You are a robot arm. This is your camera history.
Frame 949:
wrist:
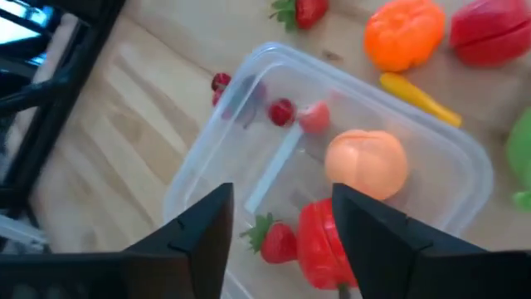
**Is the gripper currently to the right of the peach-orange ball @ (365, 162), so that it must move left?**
No

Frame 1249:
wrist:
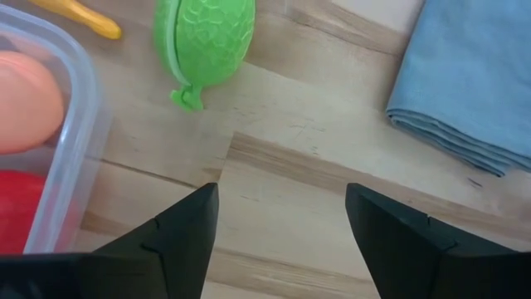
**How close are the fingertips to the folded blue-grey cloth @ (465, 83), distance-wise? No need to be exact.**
Approx. 159 mm

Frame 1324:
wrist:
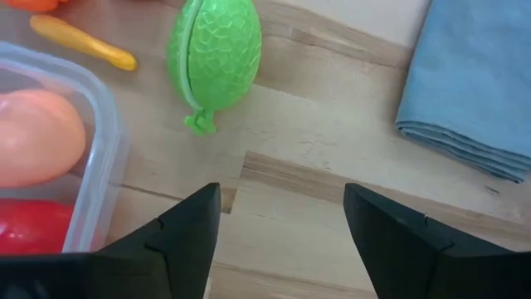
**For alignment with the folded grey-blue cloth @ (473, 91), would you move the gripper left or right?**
Right

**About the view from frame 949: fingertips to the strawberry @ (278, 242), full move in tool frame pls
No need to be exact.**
Left by 0 mm; down by 87 mm; forward by 77 mm

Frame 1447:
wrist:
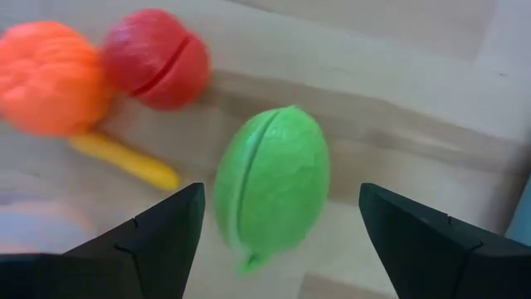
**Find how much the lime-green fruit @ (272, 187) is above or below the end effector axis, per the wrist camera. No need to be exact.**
Up by 4 mm

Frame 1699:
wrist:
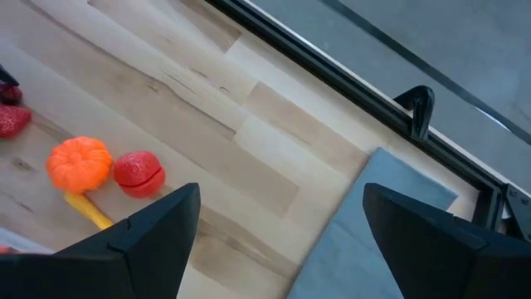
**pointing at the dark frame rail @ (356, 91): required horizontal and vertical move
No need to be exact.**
Right by 108 mm; up by 1 mm

